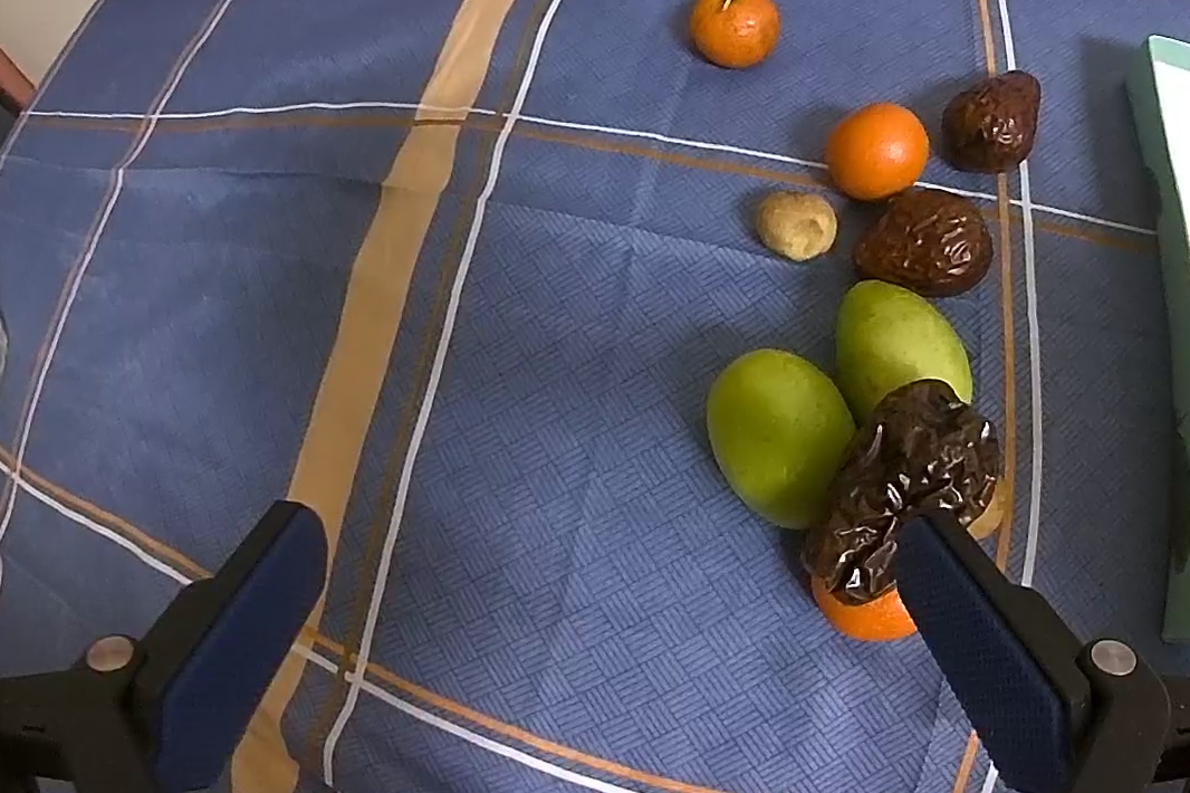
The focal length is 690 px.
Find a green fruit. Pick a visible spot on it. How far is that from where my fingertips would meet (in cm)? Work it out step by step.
Where the fingertips would meet: pixel (603, 484), depth ≈ 13.1 cm
Green fruit: pixel (776, 419), depth ≈ 17.2 cm
Ahead = object depth − fingertip depth = 17.2 − 13.1 = 4.1 cm
Right of the fingertips ≈ 4.5 cm
Down from the fingertips ≈ -0.5 cm
Distance = √(ahead² + right² + down²) = √(4.1² + 4.5² + (-0.5)²) = 6.1 cm
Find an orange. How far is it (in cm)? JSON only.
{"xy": [875, 152], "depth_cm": 20.4}
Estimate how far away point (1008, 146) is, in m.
0.202
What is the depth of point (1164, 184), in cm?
18.5
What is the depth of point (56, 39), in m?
0.437
